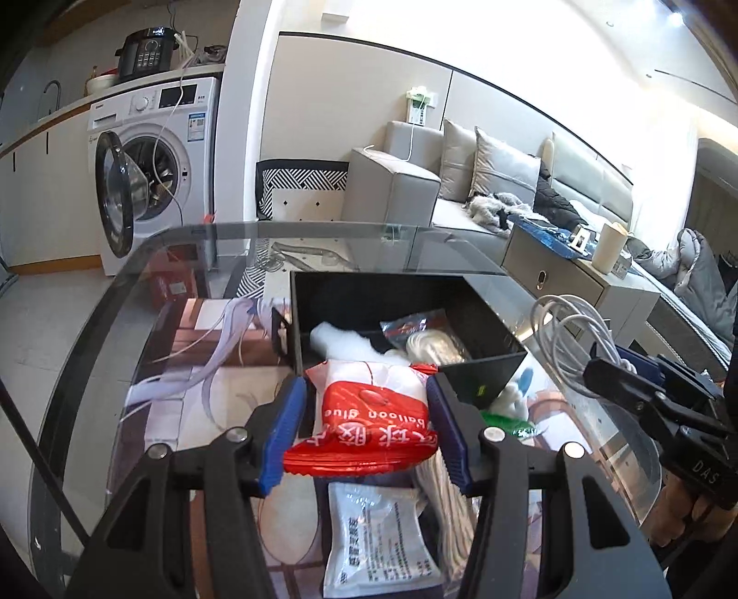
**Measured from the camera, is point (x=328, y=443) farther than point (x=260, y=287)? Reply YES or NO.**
NO

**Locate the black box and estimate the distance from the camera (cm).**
(x=484, y=369), 19.1 cm

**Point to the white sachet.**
(x=378, y=535)

